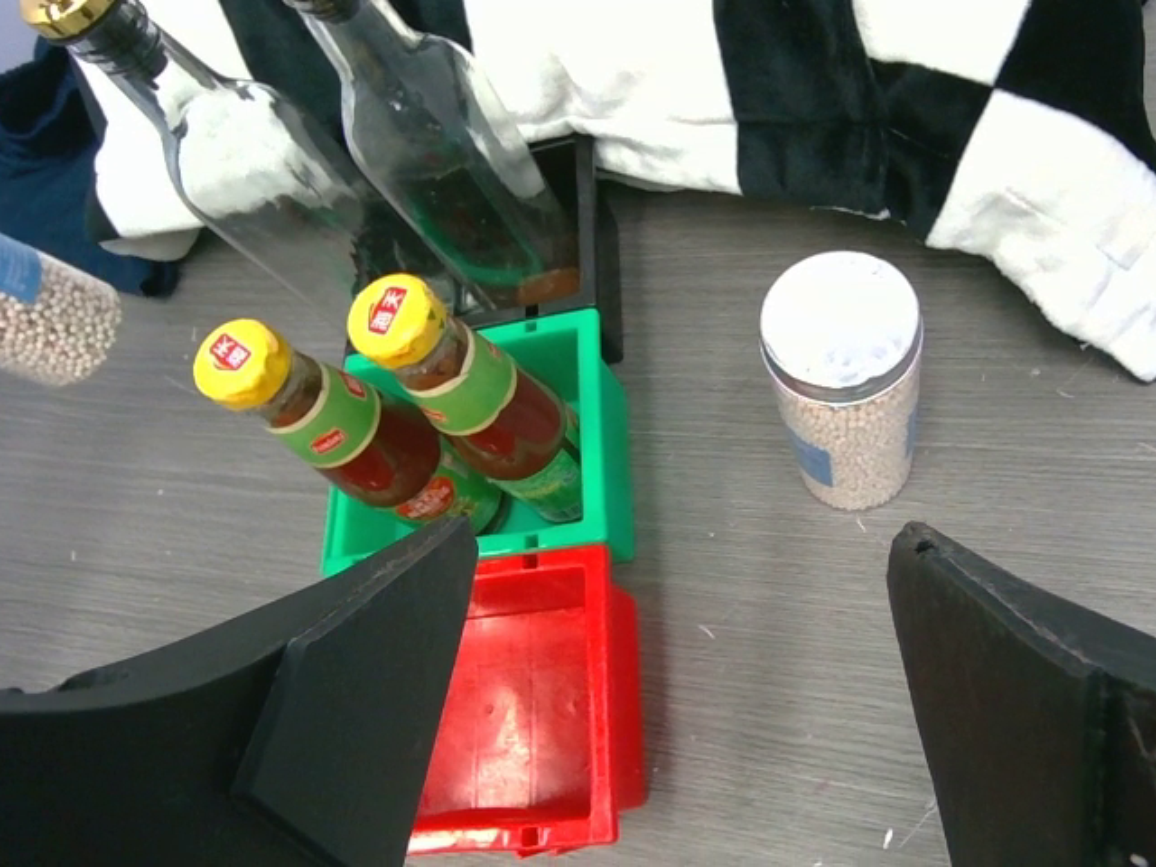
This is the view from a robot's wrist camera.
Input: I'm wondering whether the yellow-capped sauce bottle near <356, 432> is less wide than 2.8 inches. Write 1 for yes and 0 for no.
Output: 1
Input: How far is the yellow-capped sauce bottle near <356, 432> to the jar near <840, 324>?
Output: 7.8 inches.
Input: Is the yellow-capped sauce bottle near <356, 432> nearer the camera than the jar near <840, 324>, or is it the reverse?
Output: The jar.
